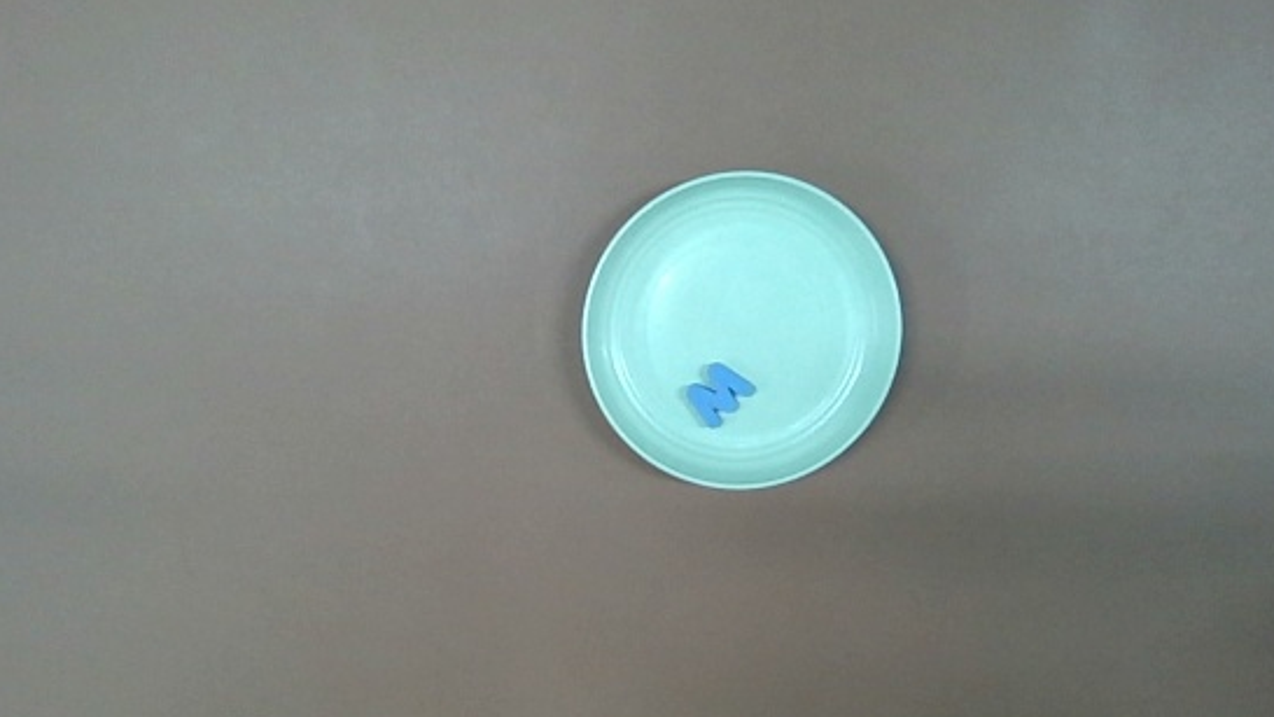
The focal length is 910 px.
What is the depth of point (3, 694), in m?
0.687
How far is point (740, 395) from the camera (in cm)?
59.6
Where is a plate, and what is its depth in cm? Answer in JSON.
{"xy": [743, 302], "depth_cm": 58.6}
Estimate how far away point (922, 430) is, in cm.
59.8
